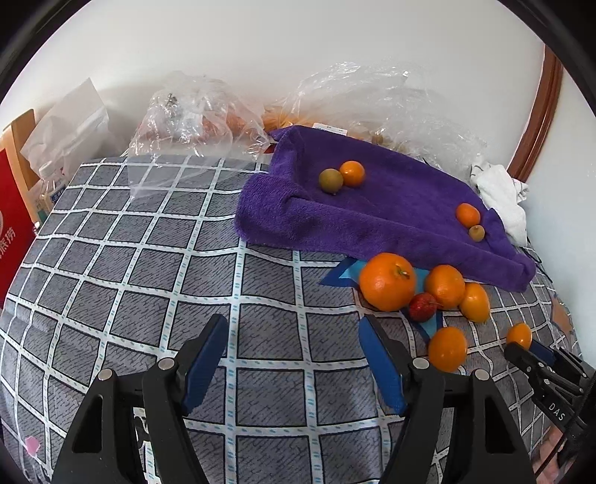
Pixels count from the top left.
> What's the z-distance of the spot at (345, 193) from the camera?
1) 94cm
2) 24cm
3) 48cm
4) 12cm
2) 24cm
> Is the small red fruit at (422, 306) more in the foreground than the spot at (161, 332)?
1) No
2) Yes
1) No
> Which sits closer to the camera, the spot at (387, 267) or the spot at (344, 241), in this frame?
1) the spot at (344, 241)
2) the spot at (387, 267)
2) the spot at (387, 267)
> camera to the spot at (174, 130) distance pls
1) 36cm
2) 9cm
3) 22cm
4) 14cm
3) 22cm
> Going by depth from the camera, is the spot at (272, 309) the nearer one relative to the spot at (471, 219)?
1) Yes
2) No
1) Yes
